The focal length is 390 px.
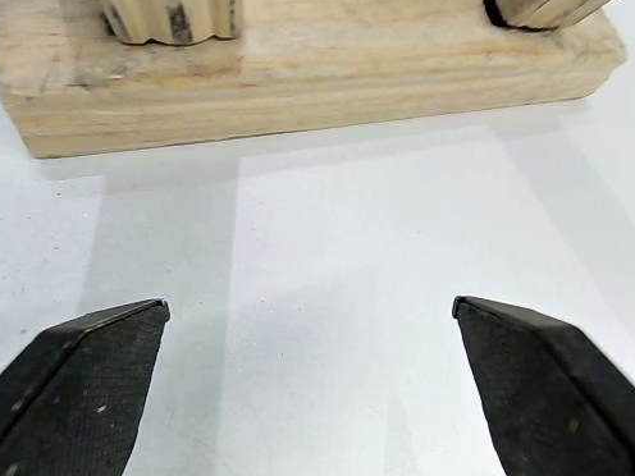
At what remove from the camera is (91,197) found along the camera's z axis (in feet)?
0.422

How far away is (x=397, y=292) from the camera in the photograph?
0.141 meters

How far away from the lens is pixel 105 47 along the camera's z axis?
0.118 meters

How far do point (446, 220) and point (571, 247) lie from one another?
0.059 metres

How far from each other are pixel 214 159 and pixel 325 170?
0.136 feet

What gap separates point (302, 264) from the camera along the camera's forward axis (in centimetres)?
13.7

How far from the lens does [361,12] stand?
145 mm

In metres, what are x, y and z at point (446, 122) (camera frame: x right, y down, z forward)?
(0.056, -0.050, 0.178)

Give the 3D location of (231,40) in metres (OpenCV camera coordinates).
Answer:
(-0.026, -0.060, 0.127)

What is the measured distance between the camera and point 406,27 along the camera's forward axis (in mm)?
148

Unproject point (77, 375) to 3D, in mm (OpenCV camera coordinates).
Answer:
(-40, 23, 62)

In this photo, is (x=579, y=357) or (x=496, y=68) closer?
(x=579, y=357)

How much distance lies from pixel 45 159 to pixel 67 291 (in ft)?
0.149

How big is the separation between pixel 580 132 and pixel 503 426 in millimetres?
175

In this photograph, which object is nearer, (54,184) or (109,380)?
(109,380)

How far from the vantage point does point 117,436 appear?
0.073 metres

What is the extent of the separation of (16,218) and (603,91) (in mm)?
264

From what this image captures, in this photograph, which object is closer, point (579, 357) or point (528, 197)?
point (579, 357)

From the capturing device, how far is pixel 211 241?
0.133 meters

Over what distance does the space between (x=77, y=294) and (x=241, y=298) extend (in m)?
0.049

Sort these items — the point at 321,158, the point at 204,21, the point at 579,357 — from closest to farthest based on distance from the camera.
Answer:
1. the point at 579,357
2. the point at 204,21
3. the point at 321,158

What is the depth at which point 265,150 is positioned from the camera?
15.1 cm

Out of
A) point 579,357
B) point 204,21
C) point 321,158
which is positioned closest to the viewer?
point 579,357
